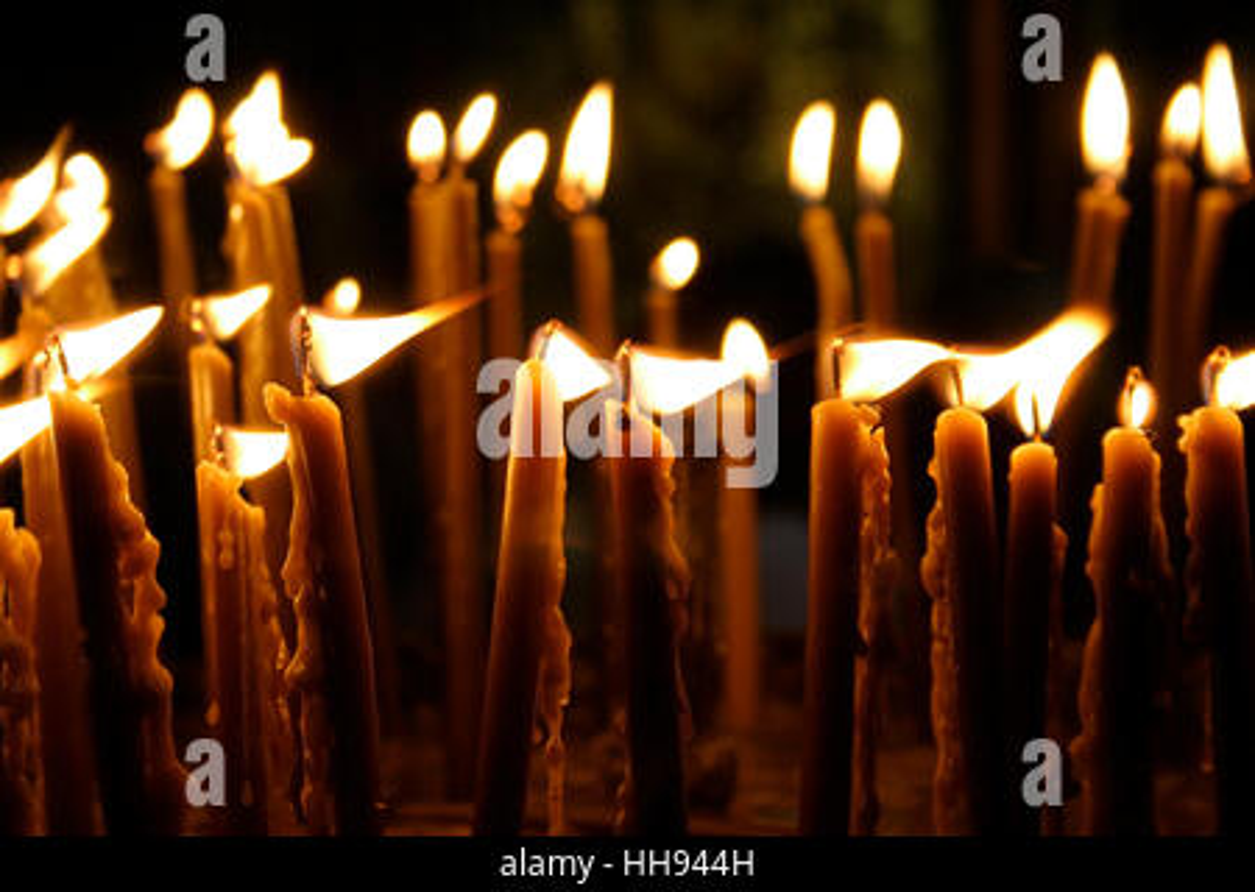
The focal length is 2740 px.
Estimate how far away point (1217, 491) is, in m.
0.664
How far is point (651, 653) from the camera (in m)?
0.656
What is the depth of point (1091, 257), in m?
0.885
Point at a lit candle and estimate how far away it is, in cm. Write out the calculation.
Location: (333, 567)
Endpoints: (333, 316), (333, 829)
Size in the image = 829 - 316 = 513 px
Real size ~ 12.5 cm
Depth = focal length * real size / size in the image = 2740 * 12.5 / 513 = 66.8 cm
